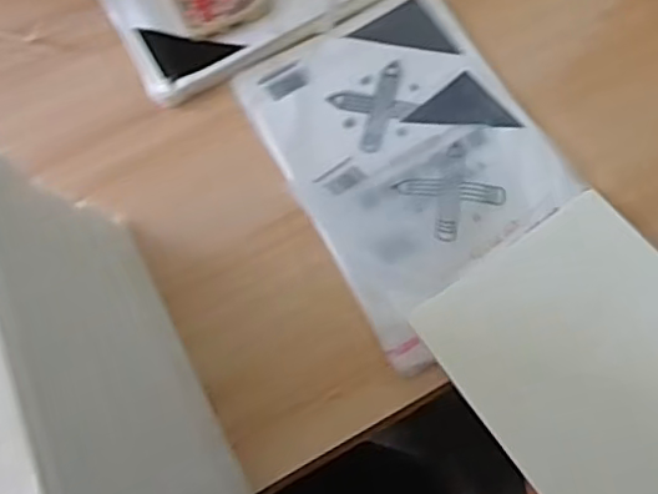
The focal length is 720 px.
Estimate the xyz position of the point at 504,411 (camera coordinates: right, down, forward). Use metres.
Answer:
(0.122, 0.113, 0.494)

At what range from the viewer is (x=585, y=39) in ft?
2.01

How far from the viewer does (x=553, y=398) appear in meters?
0.49

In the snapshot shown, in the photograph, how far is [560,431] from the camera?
1.580 feet

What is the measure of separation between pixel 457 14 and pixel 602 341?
335 millimetres

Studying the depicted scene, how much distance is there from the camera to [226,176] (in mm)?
645

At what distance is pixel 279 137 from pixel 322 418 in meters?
0.25

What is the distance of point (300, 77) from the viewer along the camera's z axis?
67.1 cm

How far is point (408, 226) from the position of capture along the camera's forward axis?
23.01 inches

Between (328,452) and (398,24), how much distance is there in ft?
1.25

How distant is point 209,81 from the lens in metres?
0.68

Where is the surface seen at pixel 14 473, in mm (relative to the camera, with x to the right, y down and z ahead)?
(-117, 85, 320)

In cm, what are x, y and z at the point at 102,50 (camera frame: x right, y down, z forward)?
(-20.9, -18.9, 72.2)

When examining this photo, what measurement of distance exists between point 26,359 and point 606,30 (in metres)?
0.52

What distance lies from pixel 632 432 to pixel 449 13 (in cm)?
40.4

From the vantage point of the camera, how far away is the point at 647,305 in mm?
506

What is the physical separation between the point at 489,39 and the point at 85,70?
376mm

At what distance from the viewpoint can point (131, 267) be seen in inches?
23.48
